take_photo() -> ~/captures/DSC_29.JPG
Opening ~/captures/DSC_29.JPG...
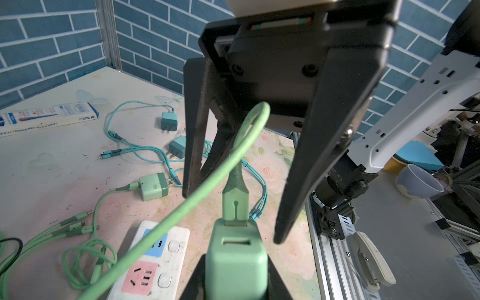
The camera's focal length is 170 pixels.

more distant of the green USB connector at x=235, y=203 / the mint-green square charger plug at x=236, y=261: the green USB connector
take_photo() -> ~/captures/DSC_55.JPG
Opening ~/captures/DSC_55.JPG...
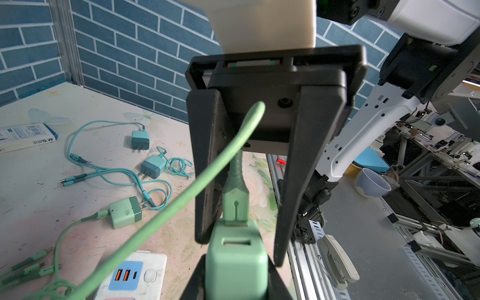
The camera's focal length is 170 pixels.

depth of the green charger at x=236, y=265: 66 mm
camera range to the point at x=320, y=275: 382 mm
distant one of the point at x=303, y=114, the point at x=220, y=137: the point at x=220, y=137
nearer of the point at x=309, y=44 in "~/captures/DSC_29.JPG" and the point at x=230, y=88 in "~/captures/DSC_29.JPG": the point at x=309, y=44 in "~/captures/DSC_29.JPG"
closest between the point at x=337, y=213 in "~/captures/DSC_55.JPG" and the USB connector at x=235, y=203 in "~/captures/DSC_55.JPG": the USB connector at x=235, y=203 in "~/captures/DSC_55.JPG"
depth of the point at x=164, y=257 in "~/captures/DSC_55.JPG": 270 mm
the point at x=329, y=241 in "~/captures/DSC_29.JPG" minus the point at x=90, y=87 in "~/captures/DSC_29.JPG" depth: -94 mm
